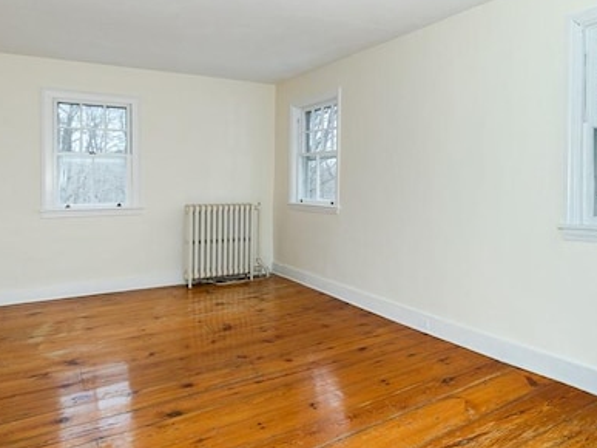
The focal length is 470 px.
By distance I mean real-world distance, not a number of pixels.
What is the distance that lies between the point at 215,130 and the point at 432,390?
4080mm

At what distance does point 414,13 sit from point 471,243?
1730 millimetres

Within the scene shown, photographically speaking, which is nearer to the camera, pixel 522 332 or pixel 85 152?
pixel 522 332

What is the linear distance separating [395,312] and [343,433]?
185 centimetres

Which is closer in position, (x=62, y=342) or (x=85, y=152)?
(x=62, y=342)

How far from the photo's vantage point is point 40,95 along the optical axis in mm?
4901

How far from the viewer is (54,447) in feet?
7.55

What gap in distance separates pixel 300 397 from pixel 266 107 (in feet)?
13.6

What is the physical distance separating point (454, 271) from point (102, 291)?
3754 mm

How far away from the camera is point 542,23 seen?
2676 mm

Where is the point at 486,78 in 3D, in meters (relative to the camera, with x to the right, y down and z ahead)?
(1.31, -1.01, 3.06)

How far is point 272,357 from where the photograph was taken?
10.8 feet

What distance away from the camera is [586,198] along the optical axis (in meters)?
2.56

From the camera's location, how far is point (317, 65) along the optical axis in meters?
4.95

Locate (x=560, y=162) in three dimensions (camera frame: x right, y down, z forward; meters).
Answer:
(1.57, -0.36, 2.62)

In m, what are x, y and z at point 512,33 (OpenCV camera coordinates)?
(1.41, -1.25, 2.86)

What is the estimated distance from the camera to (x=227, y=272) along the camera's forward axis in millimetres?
5656

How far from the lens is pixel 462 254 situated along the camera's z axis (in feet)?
11.0

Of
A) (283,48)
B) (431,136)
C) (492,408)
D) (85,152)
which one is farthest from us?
(85,152)

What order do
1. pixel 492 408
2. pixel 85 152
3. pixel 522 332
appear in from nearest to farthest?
1. pixel 492 408
2. pixel 522 332
3. pixel 85 152

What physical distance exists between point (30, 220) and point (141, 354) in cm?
239

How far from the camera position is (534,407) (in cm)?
242

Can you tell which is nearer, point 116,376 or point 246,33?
point 116,376
